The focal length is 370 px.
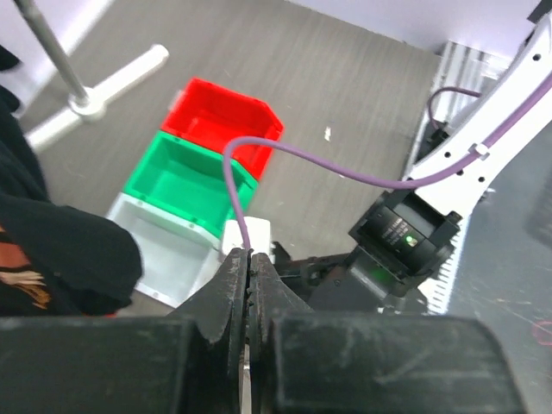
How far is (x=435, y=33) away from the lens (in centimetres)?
81.0

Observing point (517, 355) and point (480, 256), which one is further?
point (480, 256)

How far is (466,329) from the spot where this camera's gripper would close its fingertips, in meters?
0.118

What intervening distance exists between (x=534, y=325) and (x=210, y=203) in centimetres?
56.3

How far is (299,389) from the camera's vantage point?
0.031m

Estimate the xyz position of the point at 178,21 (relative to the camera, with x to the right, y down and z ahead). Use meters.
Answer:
(-0.209, -0.398, 0.788)

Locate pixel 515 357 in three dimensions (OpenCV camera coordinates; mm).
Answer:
(370, 233, 596)

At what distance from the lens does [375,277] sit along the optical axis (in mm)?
315

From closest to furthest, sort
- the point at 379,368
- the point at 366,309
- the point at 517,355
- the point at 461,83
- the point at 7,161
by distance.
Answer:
1. the point at 379,368
2. the point at 7,161
3. the point at 366,309
4. the point at 517,355
5. the point at 461,83

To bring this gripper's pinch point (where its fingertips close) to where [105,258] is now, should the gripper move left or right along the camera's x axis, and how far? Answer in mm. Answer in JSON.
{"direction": "left", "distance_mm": 145}

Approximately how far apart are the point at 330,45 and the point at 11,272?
0.712m

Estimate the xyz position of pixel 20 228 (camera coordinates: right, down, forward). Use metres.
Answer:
(-0.185, 0.015, 0.256)

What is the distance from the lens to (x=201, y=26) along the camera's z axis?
2.586ft

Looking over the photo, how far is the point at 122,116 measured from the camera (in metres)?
0.697

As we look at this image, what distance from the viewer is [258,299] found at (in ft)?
0.296

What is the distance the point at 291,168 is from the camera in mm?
685

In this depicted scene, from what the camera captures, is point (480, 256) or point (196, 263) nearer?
point (196, 263)

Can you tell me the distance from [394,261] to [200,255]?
0.352 m

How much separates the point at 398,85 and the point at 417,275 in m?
0.531

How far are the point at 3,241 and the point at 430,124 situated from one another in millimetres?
727

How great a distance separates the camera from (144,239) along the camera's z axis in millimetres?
617

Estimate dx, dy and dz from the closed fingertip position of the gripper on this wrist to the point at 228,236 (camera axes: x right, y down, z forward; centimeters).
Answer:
(-3.4, 1.0, 21.5)

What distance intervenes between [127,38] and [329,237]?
58.7 centimetres

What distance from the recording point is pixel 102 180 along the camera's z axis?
2.126 ft

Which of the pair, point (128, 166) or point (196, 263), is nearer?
point (196, 263)

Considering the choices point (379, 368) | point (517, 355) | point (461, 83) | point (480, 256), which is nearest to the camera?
point (379, 368)

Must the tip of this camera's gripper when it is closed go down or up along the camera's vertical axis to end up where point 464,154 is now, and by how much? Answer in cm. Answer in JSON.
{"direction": "up", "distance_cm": 6.3}
